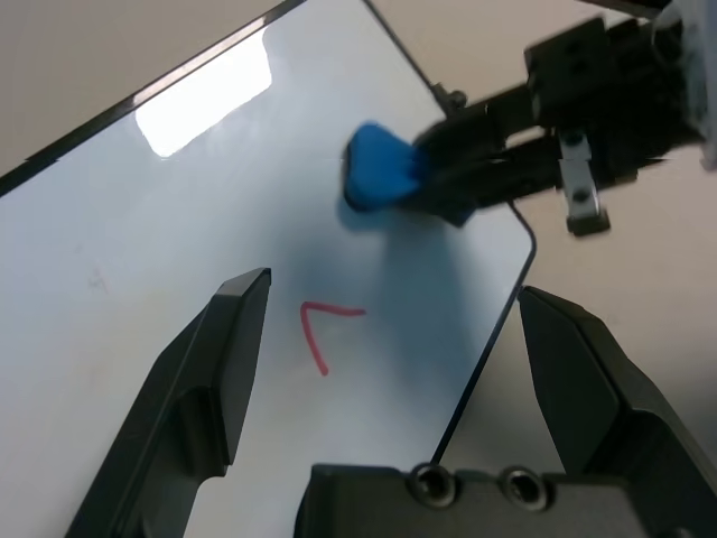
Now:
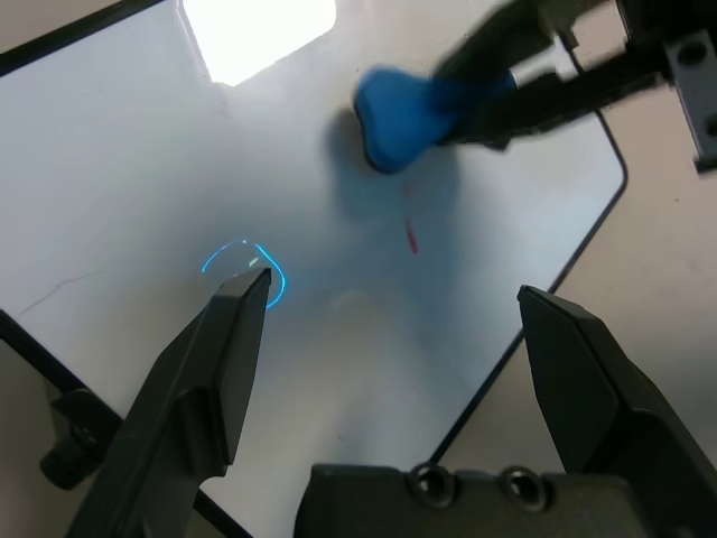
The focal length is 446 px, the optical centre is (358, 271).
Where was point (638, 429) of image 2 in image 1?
on the gripper
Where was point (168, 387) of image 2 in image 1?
on the gripper
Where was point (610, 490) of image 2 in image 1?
on the gripper
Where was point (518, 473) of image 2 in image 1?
on the gripper
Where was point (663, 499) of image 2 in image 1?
on the gripper
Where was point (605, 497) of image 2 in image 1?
on the gripper
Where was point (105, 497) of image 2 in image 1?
on the gripper
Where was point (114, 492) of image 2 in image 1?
on the gripper
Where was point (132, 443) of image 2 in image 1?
on the gripper
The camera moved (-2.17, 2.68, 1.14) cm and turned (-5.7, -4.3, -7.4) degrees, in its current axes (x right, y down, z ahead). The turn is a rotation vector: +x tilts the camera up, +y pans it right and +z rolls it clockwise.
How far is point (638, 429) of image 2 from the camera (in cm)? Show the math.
In image 1: it moves with the camera, so can't triangulate
Depth by eye ≈ 7.8 cm
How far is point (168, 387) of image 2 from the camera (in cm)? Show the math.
In image 1: it moves with the camera, so can't triangulate
Depth by eye ≈ 7.7 cm
